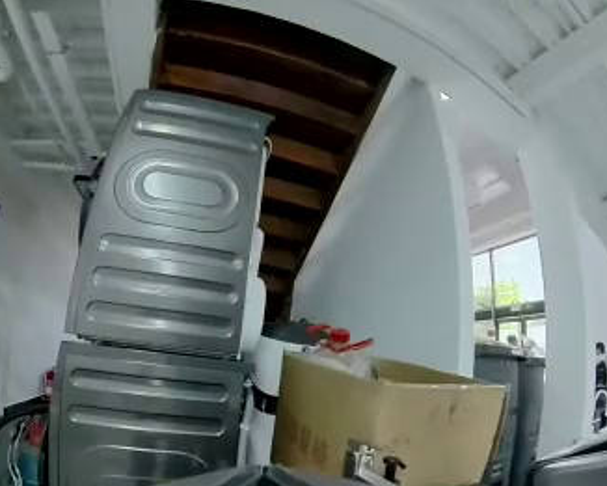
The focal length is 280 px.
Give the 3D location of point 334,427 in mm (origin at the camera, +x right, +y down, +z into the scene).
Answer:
(87, 434, 579)

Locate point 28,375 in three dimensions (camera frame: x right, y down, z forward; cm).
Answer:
(-277.2, 114.6, 181.3)

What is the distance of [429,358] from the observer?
3.499 ft

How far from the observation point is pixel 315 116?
5.632 feet

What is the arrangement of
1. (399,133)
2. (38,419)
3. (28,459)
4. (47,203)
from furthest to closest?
(47,203) → (399,133) → (38,419) → (28,459)

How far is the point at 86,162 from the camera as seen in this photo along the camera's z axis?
2.09 meters

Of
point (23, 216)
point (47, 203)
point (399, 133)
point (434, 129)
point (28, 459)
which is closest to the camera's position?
point (28, 459)

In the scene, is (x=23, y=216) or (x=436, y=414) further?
(x=23, y=216)

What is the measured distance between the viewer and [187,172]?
0.81m

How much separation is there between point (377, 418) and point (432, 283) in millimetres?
818

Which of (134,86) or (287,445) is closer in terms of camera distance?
(287,445)

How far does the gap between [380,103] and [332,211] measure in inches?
34.00

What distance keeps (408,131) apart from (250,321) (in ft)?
4.71

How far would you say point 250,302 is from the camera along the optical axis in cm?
77.7

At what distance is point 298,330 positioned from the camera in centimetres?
142.1

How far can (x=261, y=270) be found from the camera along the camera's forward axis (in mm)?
2424

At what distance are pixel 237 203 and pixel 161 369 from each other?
1.697 feet

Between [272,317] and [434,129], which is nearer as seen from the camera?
[434,129]

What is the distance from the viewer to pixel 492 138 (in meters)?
1.79

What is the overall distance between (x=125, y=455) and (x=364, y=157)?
2108 mm

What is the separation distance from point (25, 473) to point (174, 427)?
39.64 inches

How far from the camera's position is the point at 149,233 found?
27.66 inches

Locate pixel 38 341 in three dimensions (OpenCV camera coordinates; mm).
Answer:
(-2782, 854, 2054)
